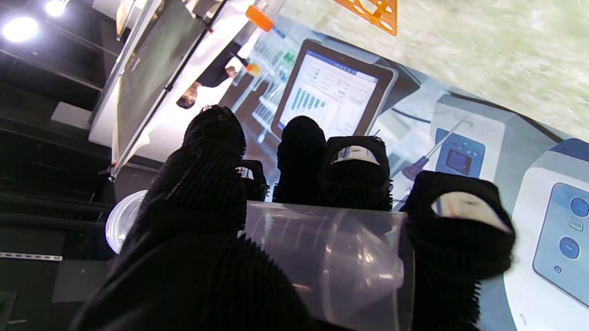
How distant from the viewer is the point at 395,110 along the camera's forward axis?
2.263 ft

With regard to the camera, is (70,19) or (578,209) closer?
(578,209)

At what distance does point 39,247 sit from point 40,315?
0.676 metres

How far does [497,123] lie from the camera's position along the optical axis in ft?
1.753

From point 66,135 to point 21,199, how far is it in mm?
1001

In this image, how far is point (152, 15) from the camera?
2591 mm

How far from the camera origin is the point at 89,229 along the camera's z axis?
2.774 m

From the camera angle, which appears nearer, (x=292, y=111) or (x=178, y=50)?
(x=292, y=111)

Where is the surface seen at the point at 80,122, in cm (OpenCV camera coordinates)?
(-299.1, -58.9, 351.7)

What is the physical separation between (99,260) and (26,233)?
0.670 meters

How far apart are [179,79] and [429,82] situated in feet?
4.343

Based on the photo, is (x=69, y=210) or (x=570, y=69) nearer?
(x=570, y=69)

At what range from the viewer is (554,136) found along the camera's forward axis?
0.468m

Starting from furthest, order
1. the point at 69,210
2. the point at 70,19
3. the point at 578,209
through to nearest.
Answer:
the point at 70,19, the point at 69,210, the point at 578,209

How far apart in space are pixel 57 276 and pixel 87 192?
158.4cm

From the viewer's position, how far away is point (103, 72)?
3.762m

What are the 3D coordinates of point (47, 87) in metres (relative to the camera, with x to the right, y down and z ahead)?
(-3.320, -1.044, 3.352)

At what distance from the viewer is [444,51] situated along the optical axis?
1.180 feet

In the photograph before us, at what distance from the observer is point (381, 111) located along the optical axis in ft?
2.357

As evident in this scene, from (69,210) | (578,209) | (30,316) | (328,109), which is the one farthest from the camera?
(69,210)

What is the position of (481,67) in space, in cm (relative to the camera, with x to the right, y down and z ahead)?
(25.2, -12.9, 33.1)

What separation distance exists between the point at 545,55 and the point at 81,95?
473.6 centimetres

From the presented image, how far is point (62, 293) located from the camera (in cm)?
219.3
